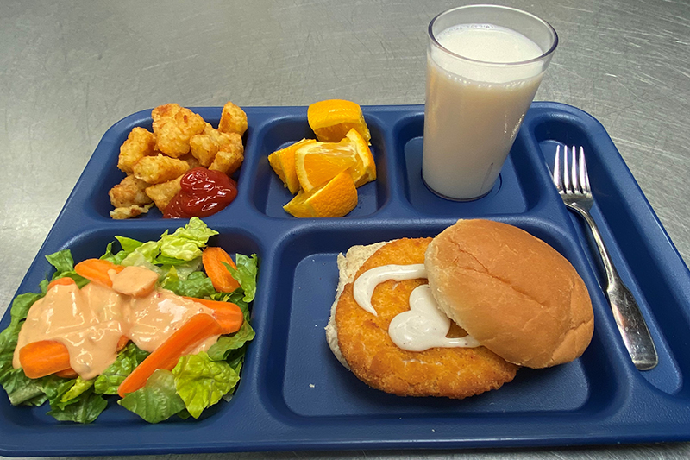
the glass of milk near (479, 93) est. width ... 2.4 inches
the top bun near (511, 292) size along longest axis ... 3.6 inches
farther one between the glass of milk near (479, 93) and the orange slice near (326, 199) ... the orange slice
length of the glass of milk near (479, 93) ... 4.6 inches
